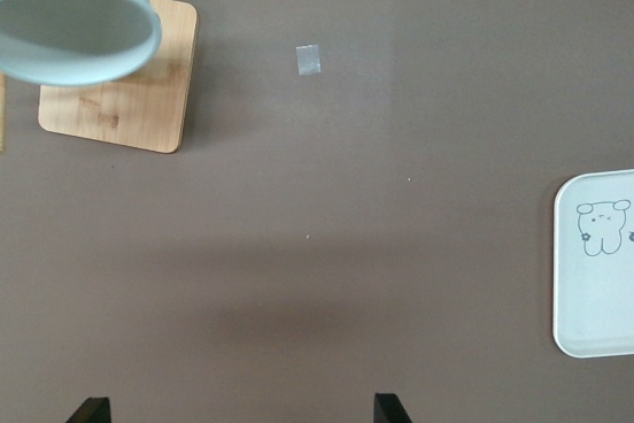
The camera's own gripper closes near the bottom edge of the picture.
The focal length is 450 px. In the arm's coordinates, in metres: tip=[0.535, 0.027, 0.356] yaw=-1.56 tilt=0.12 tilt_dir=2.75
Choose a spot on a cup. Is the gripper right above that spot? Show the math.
Cup: pixel (64, 20)
Where the gripper would land: (279, 229)
Error right in the image ≈ -0.113 m
Error up in the image ≈ 0.168 m
Image right, in the arm's axes = (cos(yaw), sin(yaw)) = (cos(-1.56), sin(-1.56)) = (0.011, -1.000)
Image up, in the arm's axes = (-sin(yaw), cos(yaw)) = (1.000, 0.011)
Move = error right * image right + error up * image up = -0.113 * (0.011, -1.000) + 0.168 * (1.000, 0.011) = (0.167, 0.115) m
Goal = tip + move = (0.535, 0.027) + (0.167, 0.115) = (0.702, 0.142) m
Length of the move = sqrt(0.167^2 + 0.115^2) = 0.203 m
Lined up (within 0.02 m)? 0.203 >= 0.02, so no
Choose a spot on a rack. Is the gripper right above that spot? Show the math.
Rack: pixel (121, 108)
Where the gripper would land: (279, 229)
Error right in the image ≈ -0.174 m
Error up in the image ≈ 0.139 m
Image right, in the arm's axes = (cos(yaw), sin(yaw)) = (cos(-1.56), sin(-1.56)) = (0.011, -1.000)
Image up, in the arm's axes = (-sin(yaw), cos(yaw)) = (1.000, 0.011)
Move = error right * image right + error up * image up = -0.174 * (0.011, -1.000) + 0.139 * (1.000, 0.011) = (0.137, 0.176) m
Goal = tip + move = (0.535, 0.027) + (0.137, 0.176) = (0.672, 0.203) m
Length of the move = sqrt(0.137^2 + 0.176^2) = 0.223 m
Lined up (within 0.02 m)? 0.223 >= 0.02, so no
